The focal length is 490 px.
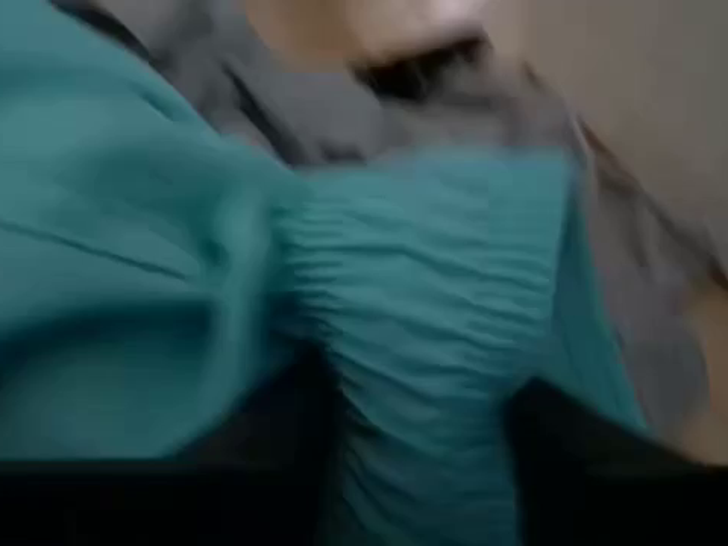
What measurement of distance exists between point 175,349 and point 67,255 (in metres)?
0.030

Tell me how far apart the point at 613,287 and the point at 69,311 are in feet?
0.586

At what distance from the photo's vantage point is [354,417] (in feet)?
0.286

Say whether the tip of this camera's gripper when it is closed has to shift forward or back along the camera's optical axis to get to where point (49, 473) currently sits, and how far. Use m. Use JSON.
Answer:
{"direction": "back", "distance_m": 0.075}

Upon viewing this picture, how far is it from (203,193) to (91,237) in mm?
25

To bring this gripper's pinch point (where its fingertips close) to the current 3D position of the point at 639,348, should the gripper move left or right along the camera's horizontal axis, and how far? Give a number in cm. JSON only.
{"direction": "right", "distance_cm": 8.9}

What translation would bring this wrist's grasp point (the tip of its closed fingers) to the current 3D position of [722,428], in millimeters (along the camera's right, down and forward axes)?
(106, 30, 47)

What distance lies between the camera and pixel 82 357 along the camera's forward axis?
0.328ft

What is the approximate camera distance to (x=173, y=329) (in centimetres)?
10.3

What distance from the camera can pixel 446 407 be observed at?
0.085 meters

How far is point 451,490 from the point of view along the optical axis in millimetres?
85

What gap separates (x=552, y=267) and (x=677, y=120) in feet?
0.433

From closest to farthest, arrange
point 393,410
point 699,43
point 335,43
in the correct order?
point 393,410 → point 699,43 → point 335,43

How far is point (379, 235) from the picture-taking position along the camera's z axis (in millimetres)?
94

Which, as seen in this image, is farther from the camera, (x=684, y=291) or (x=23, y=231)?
(x=684, y=291)

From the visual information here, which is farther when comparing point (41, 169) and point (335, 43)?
point (335, 43)

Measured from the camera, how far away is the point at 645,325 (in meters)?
0.179

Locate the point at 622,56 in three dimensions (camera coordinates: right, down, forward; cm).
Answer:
(10.6, -8.8, 20.3)

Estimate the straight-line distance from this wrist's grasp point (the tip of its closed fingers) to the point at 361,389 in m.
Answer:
0.023

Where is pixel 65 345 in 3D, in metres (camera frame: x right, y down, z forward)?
(-0.062, 0.015, 0.100)

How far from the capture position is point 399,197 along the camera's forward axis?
0.324ft

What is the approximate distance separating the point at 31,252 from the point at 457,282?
0.087 m

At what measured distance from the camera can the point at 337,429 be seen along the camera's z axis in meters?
0.090

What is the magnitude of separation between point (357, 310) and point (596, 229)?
0.151 metres

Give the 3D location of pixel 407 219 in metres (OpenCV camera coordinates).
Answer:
(0.008, -0.010, 0.096)

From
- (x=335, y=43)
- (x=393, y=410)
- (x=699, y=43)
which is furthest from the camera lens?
(x=335, y=43)

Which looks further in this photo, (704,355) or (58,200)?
(704,355)
